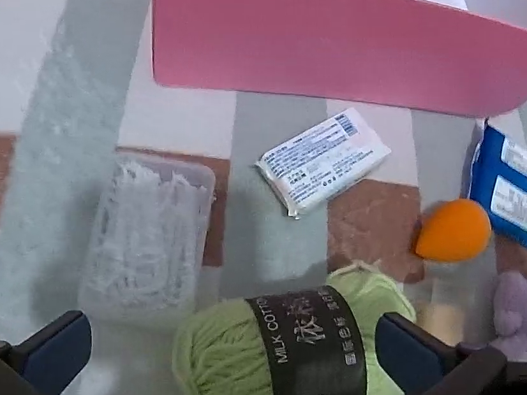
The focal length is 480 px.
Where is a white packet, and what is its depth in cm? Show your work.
Position in the image: (323, 164)
Opposite edges: (306, 130), (343, 190)
Apparent span = sqrt((343 - 306)**2 + (190 - 130)**2) = 70 px
True span ~ 4.2 cm
Depth = focal length * true span / apparent span = 480 * 4.2 / 70 = 28.8 cm
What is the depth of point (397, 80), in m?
0.29
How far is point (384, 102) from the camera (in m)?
0.32
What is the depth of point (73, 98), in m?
0.29
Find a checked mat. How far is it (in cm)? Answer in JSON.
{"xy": [0, 120], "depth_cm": 27.4}
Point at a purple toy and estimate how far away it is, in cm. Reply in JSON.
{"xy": [526, 317], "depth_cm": 24.5}
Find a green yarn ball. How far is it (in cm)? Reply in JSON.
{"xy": [288, 361], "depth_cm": 17.9}
